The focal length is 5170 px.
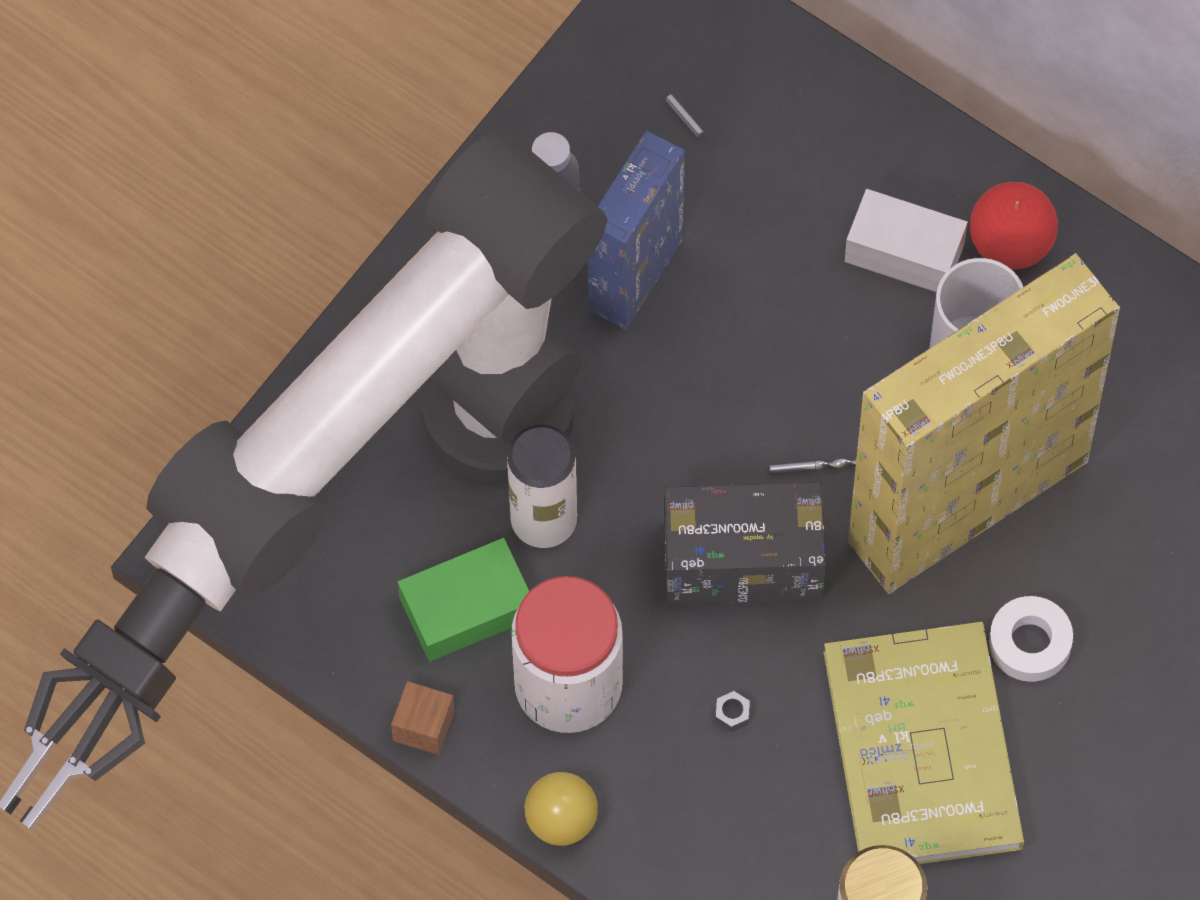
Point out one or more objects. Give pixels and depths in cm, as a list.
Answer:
- jar [567,654]: 394.1 cm

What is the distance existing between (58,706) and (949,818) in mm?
1127

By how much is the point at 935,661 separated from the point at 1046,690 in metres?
0.09

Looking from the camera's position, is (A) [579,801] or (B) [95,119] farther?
(B) [95,119]

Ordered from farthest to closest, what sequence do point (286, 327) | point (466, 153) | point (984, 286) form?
point (286, 327) > point (984, 286) > point (466, 153)

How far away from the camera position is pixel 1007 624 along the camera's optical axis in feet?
13.36

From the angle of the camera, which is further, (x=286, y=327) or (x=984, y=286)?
(x=286, y=327)

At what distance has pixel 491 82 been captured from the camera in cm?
507.9

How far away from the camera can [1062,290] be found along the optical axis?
387.7cm

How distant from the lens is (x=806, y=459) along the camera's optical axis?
4150mm

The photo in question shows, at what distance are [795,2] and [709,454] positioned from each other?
0.48 metres

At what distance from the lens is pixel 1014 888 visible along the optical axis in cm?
400.8

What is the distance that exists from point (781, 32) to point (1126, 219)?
1.079ft

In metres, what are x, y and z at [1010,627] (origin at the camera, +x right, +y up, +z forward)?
(0.323, -0.140, 4.072)

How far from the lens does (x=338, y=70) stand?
508.5cm

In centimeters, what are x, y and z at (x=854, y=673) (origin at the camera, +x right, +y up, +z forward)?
(20.0, -17.5, 405.8)

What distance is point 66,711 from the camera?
391.1 centimetres

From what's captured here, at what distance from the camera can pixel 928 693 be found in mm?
4051
